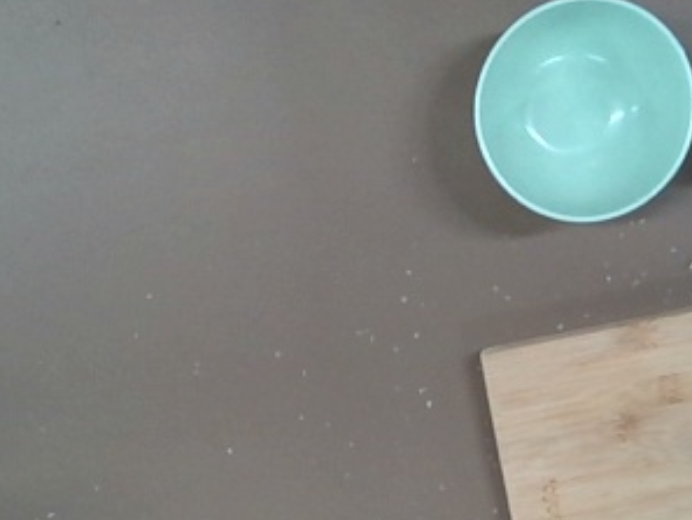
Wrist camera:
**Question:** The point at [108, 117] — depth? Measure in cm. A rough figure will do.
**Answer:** 56 centimeters.

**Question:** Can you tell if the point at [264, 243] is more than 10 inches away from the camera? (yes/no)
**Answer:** Yes.

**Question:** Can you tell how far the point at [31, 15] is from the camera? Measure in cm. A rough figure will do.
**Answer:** 55 centimeters.

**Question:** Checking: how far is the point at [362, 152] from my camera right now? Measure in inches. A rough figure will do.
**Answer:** 22 inches.

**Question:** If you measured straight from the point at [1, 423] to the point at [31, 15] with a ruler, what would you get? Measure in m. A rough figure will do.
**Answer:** 0.25 meters.

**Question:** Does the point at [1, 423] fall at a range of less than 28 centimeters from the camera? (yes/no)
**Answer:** No.

